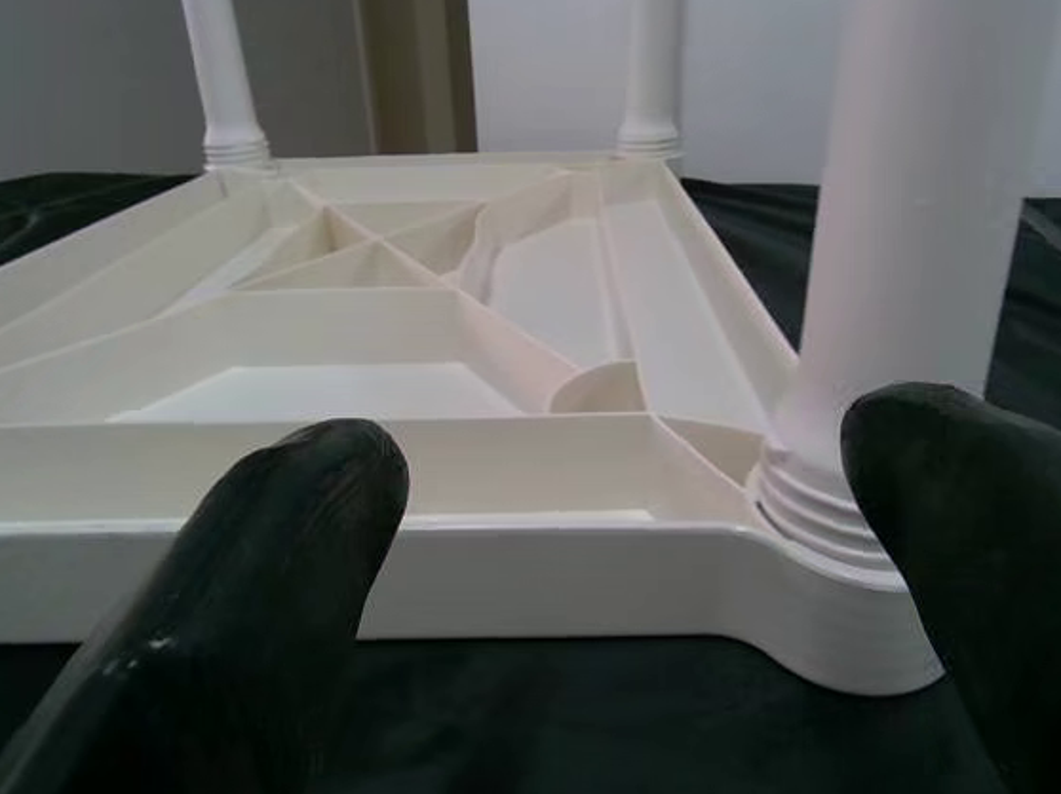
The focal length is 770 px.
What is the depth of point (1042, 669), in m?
0.066
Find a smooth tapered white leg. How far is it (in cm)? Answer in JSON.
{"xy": [649, 133], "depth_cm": 54.8}
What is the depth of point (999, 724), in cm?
7.1
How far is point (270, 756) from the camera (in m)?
0.063
